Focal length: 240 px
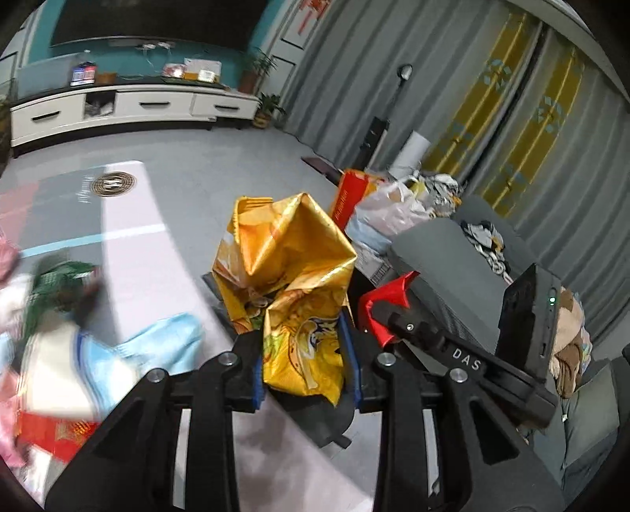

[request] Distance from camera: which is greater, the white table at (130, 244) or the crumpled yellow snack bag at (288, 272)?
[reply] white table
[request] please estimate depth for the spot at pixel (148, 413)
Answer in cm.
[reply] 4.8
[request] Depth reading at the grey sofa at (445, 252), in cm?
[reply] 73.9
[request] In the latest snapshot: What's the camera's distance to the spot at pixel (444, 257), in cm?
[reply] 70.4
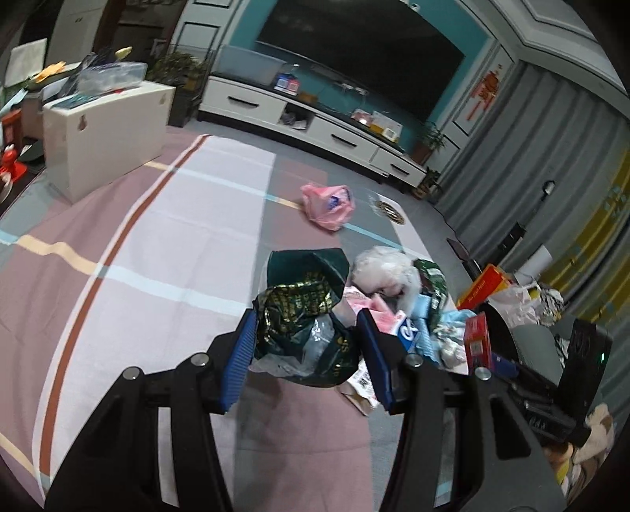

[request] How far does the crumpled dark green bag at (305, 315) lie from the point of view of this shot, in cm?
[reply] 10.9
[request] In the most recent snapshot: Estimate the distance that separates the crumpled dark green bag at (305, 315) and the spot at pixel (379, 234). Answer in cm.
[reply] 37.1
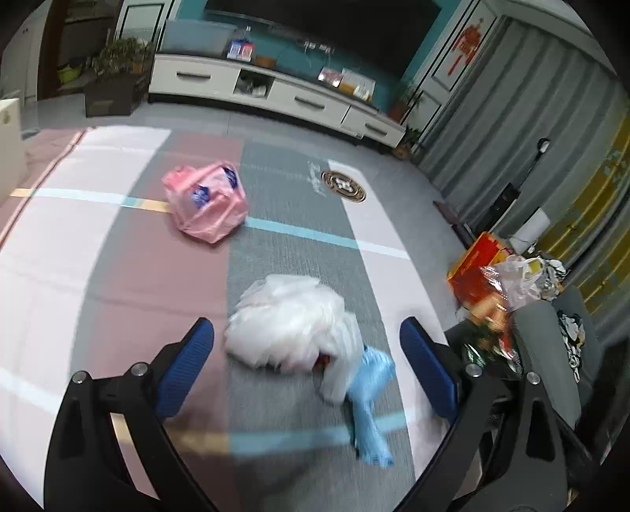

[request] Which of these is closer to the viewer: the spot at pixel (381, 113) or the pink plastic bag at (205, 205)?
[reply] pink plastic bag at (205, 205)
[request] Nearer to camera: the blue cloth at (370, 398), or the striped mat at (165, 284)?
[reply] blue cloth
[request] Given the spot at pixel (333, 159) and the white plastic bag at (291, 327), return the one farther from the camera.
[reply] spot at pixel (333, 159)
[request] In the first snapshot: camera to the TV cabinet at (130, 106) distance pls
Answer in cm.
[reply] 107.4
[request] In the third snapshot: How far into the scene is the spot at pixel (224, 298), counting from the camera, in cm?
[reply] 18.7
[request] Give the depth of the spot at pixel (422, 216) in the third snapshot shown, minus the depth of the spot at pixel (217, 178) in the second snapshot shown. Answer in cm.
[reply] 118.4
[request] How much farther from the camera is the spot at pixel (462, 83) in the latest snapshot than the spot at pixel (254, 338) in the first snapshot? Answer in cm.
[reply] 152.3
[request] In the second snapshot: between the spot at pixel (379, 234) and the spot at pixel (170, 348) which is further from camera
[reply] spot at pixel (379, 234)
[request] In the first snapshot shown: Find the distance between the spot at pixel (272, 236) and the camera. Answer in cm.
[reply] 10.0
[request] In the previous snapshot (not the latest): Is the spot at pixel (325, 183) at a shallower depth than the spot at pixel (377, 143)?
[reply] Yes.
